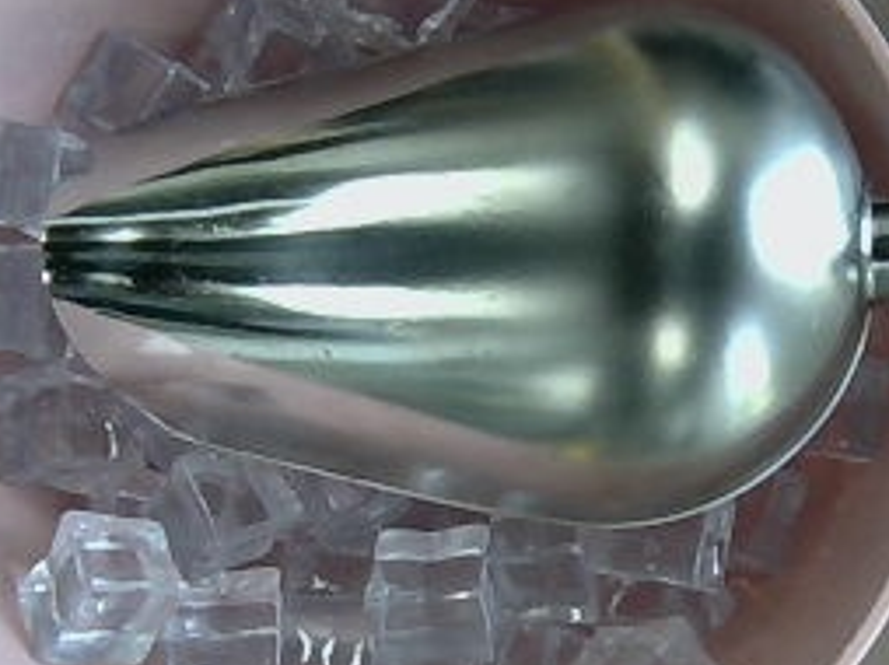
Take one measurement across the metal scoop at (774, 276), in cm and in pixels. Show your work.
True span: about 7.3 cm
Opposite edges: (708, 23), (815, 429)
Span in pixels = sqrt((815 - 708)^2 + (429 - 23)^2) = 420 px
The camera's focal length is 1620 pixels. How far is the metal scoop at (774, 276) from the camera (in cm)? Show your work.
Depth = focal length * true span / span in pixels = 1620 * 7.3 / 420 = 28.2 cm
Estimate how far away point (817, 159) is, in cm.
27.1
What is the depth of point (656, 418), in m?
0.278
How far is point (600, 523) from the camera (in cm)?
29.9
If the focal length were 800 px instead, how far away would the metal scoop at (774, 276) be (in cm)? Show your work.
Depth = focal length * true span / span in pixels = 800 * 7.3 / 420 = 13.9 cm
